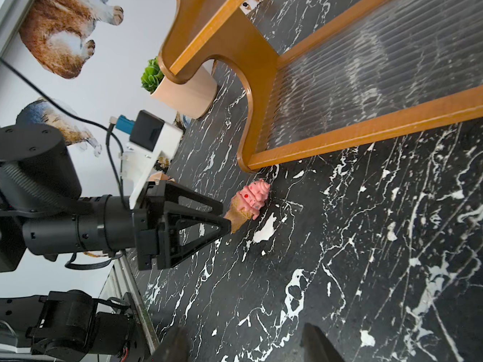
Operator: Quick check: fingertips to the pink ice-cream cone, along the approach axis, how far (centimetres)? Reply in plain English.
Robot: The pink ice-cream cone is 19.9 cm ahead.
